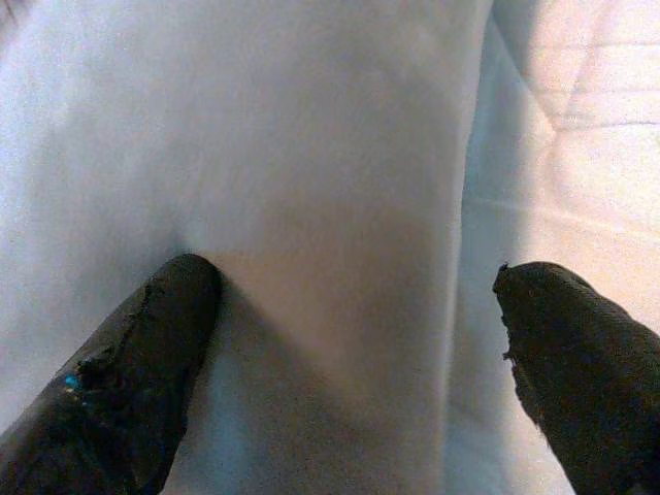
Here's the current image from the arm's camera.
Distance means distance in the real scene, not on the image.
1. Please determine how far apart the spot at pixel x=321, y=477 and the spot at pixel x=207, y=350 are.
around 1.5 in
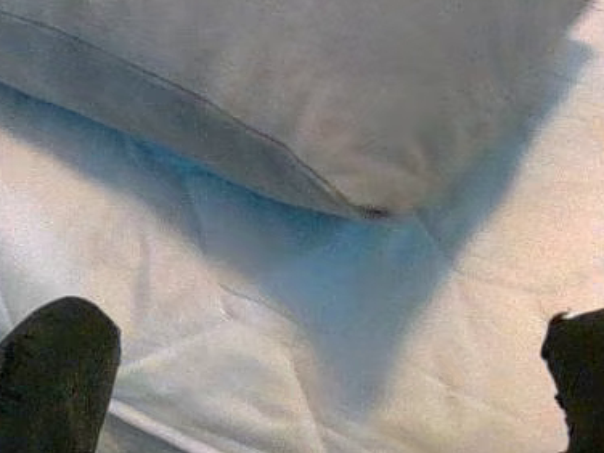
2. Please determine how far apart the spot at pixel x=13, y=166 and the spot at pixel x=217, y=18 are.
around 7.9 in
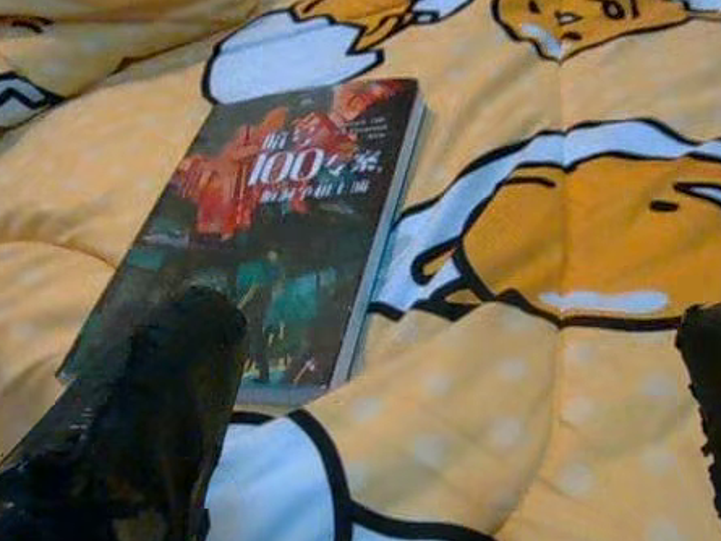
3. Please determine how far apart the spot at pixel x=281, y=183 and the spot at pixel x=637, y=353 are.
around 7.7 in
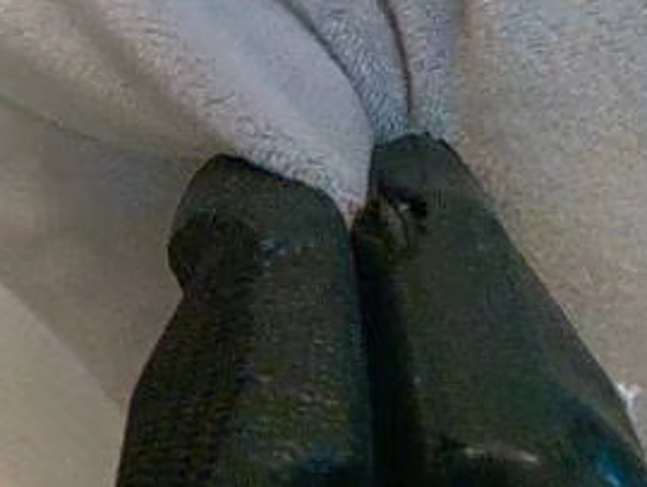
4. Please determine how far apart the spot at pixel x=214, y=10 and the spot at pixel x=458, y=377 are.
around 1.7 in
